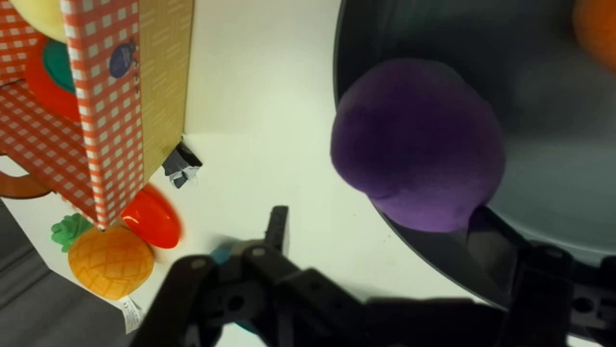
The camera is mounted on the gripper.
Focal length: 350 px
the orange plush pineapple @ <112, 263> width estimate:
9.4 cm.
